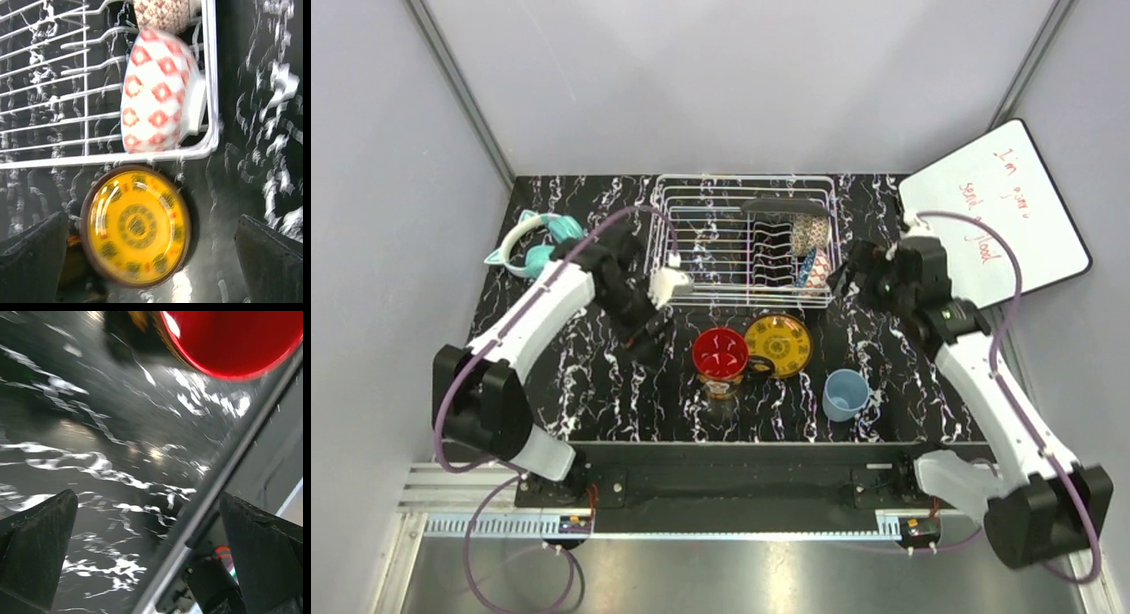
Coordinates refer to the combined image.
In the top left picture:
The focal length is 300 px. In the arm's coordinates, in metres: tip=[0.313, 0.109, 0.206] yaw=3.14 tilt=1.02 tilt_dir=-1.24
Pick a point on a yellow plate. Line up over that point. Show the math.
Yellow plate: pixel (135, 225)
Going straight down, the gripper lands at: (236, 211)
Offset right in the image ≈ -0.123 m
Offset up in the image ≈ -0.019 m
Image right, in the arm's axes = (cos(yaw), sin(yaw)) = (cos(3.14), sin(3.14)) = (-1.000, 0.002)
Image up, in the arm's axes = (-sin(yaw), cos(yaw)) = (-0.002, -1.000)
Move = offset right × image right + offset up × image up = -0.123 × (-1.000, 0.002) + (-0.019) × (-0.002, -1.000) = (0.123, 0.019) m
New position = tip + move = (0.313, 0.109) + (0.123, 0.019) = (0.436, 0.128) m
Distance to move = √(0.123² + 0.019²) = 0.124 m
Lined up before the move (within 0.02 m)? 0.124 ≥ 0.02, so no
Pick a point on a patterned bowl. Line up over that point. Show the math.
Patterned bowl: pixel (154, 89)
Going straight down, the gripper lands at: (236, 211)
Offset right in the image ≈ -0.029 m
Offset up in the image ≈ 0.095 m
Image right, in the arm's axes = (cos(yaw), sin(yaw)) = (cos(3.14), sin(3.14)) = (-1.000, 0.002)
Image up, in the arm's axes = (-sin(yaw), cos(yaw)) = (-0.002, -1.000)
Move = offset right × image right + offset up × image up = -0.029 × (-1.000, 0.002) + 0.095 × (-0.002, -1.000) = (0.029, -0.095) m
New position = tip + move = (0.313, 0.109) + (0.029, -0.095) = (0.342, 0.014) m
Distance to move = √(0.029² + (-0.095)²) = 0.099 m
Lined up before the move (within 0.02 m)? 0.099 ≥ 0.02, so no
